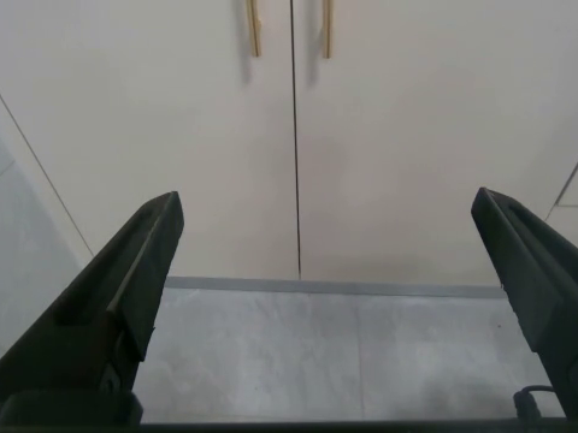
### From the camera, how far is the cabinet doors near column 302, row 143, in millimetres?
~556 mm

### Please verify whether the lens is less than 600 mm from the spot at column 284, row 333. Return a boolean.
false

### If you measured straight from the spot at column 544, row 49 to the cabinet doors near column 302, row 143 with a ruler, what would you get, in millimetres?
~314 mm

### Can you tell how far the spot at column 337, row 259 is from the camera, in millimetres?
~729 mm

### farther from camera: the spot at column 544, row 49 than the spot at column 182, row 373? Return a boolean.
false

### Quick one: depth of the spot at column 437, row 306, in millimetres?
~854 mm

